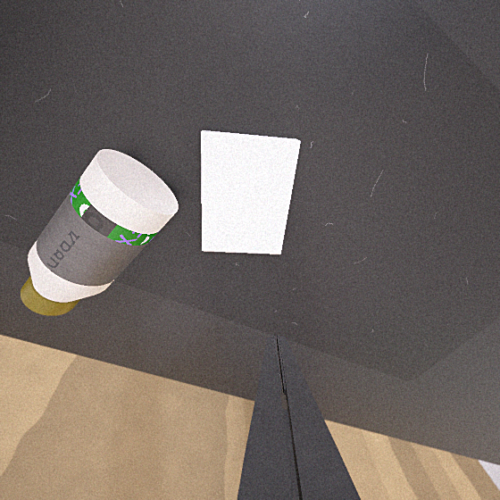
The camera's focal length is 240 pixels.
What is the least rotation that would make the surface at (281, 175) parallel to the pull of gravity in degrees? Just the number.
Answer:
90
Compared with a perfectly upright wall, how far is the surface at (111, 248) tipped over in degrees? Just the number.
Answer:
65
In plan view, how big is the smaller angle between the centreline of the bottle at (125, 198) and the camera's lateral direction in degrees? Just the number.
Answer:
44
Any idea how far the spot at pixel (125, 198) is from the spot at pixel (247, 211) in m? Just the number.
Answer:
0.067
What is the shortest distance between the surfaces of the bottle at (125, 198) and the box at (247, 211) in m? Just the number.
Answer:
0.013
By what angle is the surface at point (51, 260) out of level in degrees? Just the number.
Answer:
22
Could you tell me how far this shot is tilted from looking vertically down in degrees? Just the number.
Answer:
30
